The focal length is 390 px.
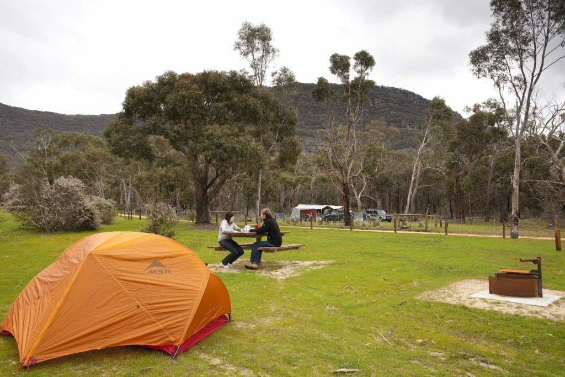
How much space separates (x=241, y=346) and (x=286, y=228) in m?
22.3

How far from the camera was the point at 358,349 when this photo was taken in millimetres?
4906

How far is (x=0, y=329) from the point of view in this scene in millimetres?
5234

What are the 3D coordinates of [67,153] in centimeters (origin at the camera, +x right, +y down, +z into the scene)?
(-2901, -469, 5219)

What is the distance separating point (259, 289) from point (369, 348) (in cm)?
317

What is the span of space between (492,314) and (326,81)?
101 feet

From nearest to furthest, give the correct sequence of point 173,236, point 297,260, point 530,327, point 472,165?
point 530,327 < point 297,260 < point 173,236 < point 472,165

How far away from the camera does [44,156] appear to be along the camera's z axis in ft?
175

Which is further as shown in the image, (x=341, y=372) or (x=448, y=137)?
(x=448, y=137)

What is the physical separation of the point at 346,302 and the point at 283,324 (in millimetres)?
1687

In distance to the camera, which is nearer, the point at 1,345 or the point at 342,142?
the point at 1,345

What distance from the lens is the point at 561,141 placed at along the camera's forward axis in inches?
1171

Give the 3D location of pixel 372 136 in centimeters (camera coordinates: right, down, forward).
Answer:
(1258, -724, 5394)

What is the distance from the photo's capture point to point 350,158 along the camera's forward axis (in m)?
49.4

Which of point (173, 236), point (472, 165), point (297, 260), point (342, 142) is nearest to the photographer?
point (297, 260)

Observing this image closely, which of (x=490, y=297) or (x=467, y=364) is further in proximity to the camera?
(x=490, y=297)

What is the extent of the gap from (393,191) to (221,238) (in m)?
58.2

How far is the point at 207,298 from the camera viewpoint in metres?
5.39

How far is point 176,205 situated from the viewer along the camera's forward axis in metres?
56.2

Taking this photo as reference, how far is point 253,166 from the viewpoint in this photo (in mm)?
26344

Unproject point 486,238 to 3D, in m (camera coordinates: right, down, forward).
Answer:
(10.44, 2.57, 19.80)

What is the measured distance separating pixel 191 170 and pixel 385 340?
23.9 meters

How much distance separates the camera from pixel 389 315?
631 centimetres
